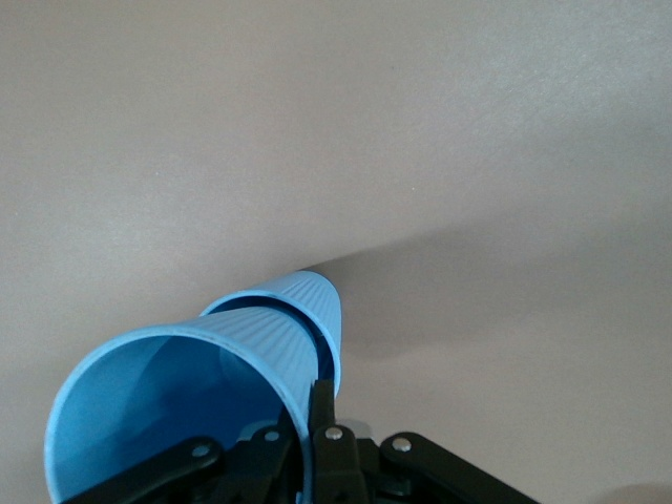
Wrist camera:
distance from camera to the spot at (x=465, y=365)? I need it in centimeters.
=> 30.3 cm
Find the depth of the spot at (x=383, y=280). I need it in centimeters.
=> 30.0 cm
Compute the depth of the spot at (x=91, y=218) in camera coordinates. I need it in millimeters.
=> 325 mm
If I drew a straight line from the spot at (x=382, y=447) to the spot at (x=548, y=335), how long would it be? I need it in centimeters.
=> 22.7 cm
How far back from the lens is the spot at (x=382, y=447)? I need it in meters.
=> 0.110 m
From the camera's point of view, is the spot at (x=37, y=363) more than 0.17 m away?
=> yes
